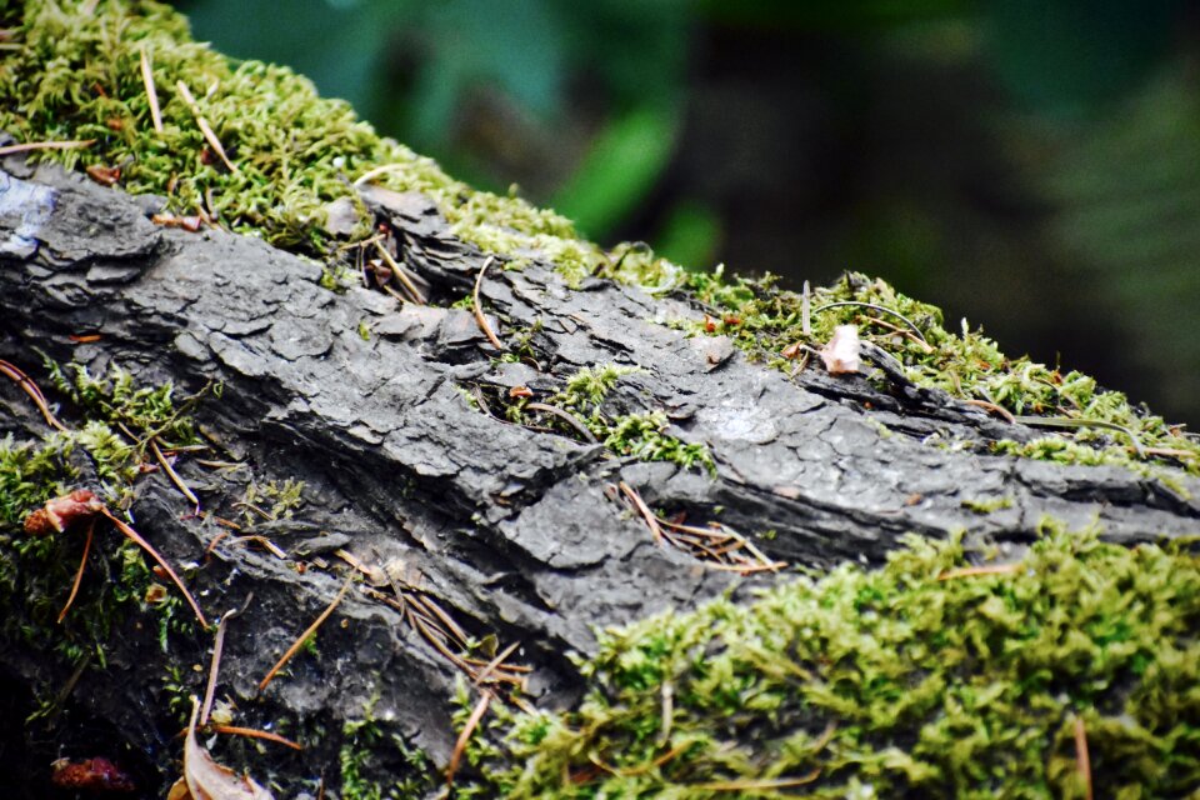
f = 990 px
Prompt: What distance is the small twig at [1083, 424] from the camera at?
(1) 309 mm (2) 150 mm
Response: 1

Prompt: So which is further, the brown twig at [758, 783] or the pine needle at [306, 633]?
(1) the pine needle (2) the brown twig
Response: 1

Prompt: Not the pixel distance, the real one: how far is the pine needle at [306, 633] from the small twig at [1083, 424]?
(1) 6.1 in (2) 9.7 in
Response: 2

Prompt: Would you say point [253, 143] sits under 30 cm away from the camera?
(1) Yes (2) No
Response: 2

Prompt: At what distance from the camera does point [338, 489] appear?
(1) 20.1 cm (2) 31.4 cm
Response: 2

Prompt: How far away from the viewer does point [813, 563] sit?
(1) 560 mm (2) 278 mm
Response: 2

